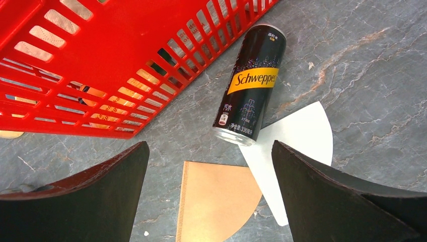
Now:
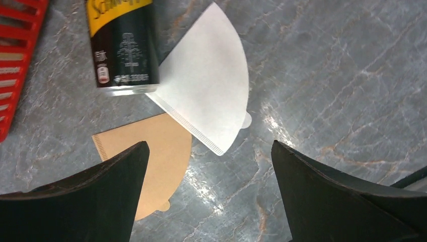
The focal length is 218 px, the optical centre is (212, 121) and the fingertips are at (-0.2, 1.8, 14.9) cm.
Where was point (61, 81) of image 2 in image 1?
[184, 116]
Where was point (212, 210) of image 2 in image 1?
out of view
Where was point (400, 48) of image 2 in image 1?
out of view
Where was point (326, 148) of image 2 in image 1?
out of view
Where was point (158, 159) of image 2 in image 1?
[225, 202]
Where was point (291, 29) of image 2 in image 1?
[383, 141]
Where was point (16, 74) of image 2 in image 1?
[164, 101]
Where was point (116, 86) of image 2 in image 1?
[228, 130]
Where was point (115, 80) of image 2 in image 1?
[230, 126]
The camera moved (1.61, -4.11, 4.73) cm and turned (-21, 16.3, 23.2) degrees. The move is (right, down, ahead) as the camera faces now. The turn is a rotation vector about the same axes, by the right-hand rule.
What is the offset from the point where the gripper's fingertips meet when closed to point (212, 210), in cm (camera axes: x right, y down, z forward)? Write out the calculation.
Match in image 1: out of view, so can't triangulate
Depth ≈ 25.7 cm
Right of the camera = (x − centre x) × depth / focal length = (212 − 212) × 25.7 / 218 = 0.0 cm
Down from the camera = (y − centre y) × depth / focal length = (210 − 121) × 25.7 / 218 = 10.5 cm
Offset = (right, down, depth) − fingertips = (0.0, 10.5, 25.7) − (-0.2, 1.8, 14.9) = (0.2, 8.7, 10.8) cm
Between the fingers? no
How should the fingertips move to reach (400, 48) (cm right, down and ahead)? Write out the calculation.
Match in image 1: out of view, so can't triangulate
Depth ≈ 21.1 cm
Right of the camera ≈ 18.5 cm
Down from the camera ≈ -7.1 cm
Offset = (right, down, depth) − fingertips = (18.5, -7.1, 21.1) − (-0.2, 1.8, 14.9) = (18.7, -8.9, 6.2) cm
Between the fingers? no
